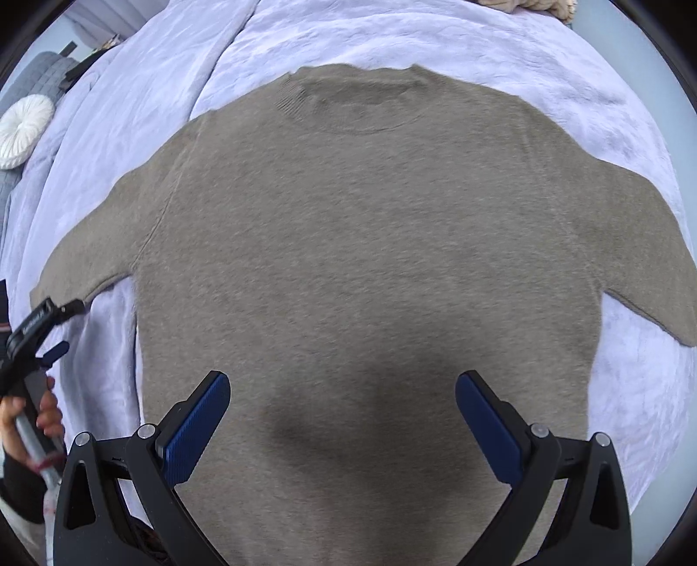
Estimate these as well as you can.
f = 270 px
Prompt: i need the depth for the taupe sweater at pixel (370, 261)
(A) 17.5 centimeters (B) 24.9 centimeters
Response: A

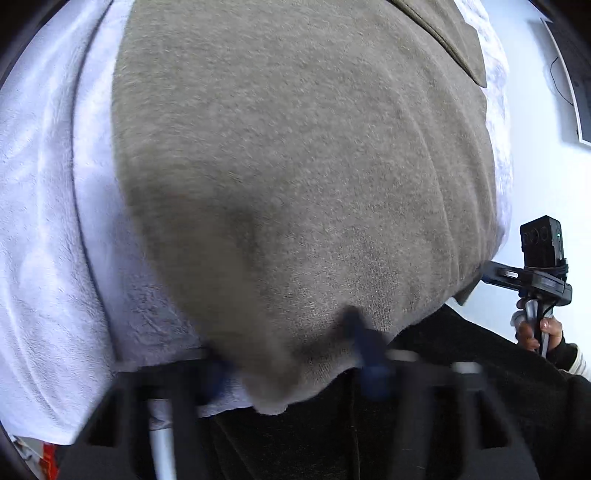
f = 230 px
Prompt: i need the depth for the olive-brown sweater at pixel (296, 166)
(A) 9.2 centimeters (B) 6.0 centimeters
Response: A

